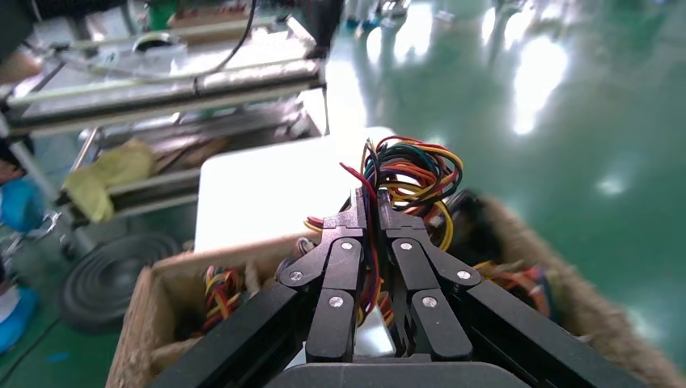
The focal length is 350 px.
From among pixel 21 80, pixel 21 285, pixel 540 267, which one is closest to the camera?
pixel 540 267

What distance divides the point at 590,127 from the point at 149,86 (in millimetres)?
2429

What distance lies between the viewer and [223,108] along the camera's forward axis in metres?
1.895

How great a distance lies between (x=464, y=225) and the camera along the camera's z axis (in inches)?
14.80

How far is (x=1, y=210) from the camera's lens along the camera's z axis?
3.642 feet

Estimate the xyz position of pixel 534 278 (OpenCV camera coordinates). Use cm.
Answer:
(16.6, 7.1, 30.9)

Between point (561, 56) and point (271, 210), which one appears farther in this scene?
point (561, 56)

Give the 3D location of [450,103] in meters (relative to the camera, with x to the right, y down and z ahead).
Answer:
(0.767, -0.692, 2.565)

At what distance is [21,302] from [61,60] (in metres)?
0.990

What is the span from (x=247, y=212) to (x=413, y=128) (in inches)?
68.68

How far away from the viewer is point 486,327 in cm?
9.1

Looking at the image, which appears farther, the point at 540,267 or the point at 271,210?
the point at 271,210

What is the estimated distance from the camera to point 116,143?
168.5cm

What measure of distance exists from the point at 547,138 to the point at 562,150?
14.2 centimetres

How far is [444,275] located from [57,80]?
1.590m

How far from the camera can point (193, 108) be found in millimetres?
1194

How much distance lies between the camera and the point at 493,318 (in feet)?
0.288

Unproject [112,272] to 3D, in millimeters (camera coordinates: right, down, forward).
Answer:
(-615, 197, 921)

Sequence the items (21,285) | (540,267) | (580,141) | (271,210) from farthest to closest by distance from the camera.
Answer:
(580,141) > (21,285) > (271,210) > (540,267)

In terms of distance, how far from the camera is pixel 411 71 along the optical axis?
10.061 ft

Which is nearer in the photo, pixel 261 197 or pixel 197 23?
pixel 261 197

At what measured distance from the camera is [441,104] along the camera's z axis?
2.560 meters

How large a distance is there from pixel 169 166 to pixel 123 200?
8.94 inches
